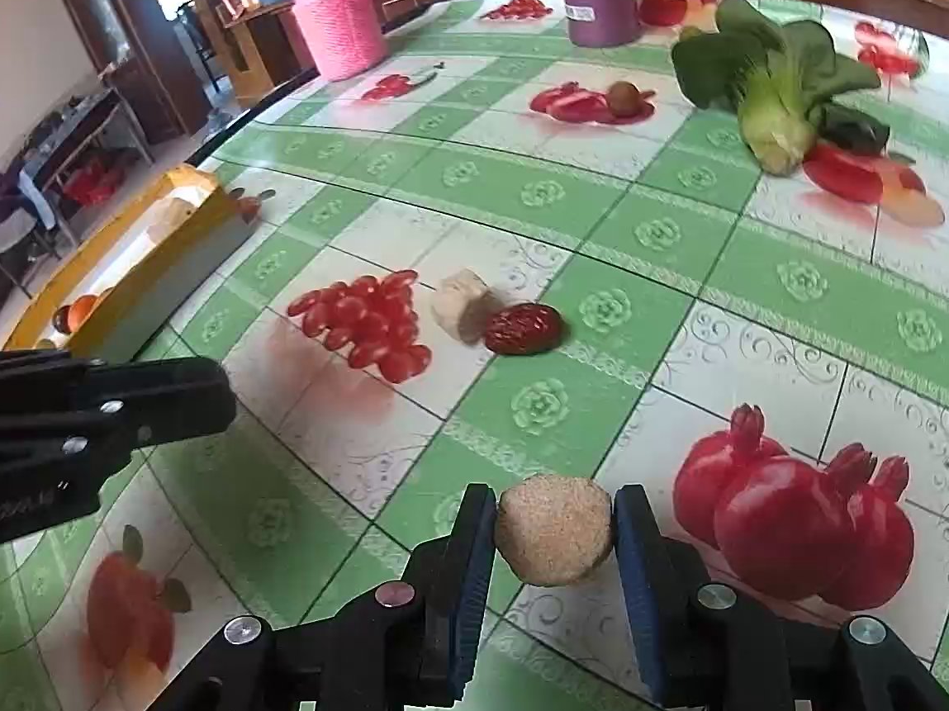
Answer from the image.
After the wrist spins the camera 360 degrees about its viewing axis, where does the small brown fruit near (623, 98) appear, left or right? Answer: right
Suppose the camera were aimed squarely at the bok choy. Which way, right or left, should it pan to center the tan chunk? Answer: left
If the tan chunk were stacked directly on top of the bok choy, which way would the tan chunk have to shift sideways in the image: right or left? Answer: right
